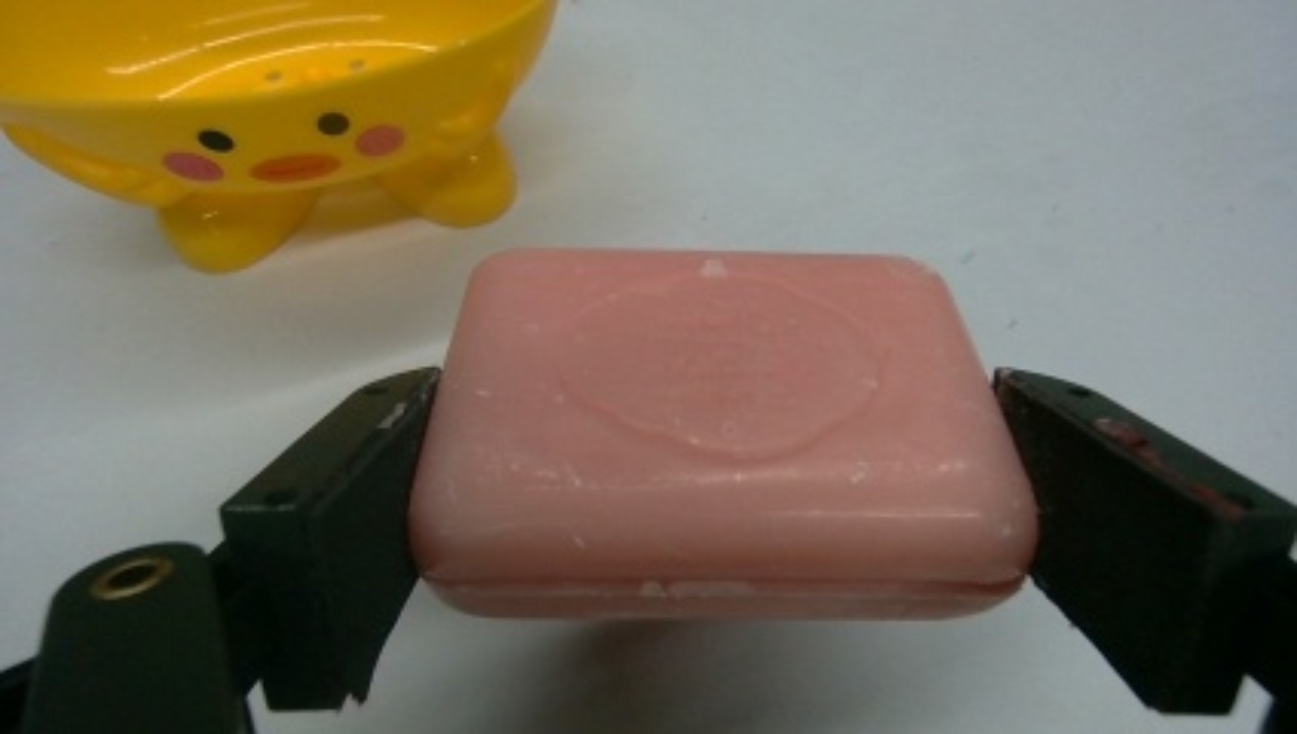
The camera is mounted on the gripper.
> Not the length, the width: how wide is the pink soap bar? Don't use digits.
five centimetres
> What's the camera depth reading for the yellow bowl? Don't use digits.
twelve centimetres
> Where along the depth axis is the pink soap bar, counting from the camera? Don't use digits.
seven centimetres
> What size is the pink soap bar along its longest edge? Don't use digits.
seven centimetres
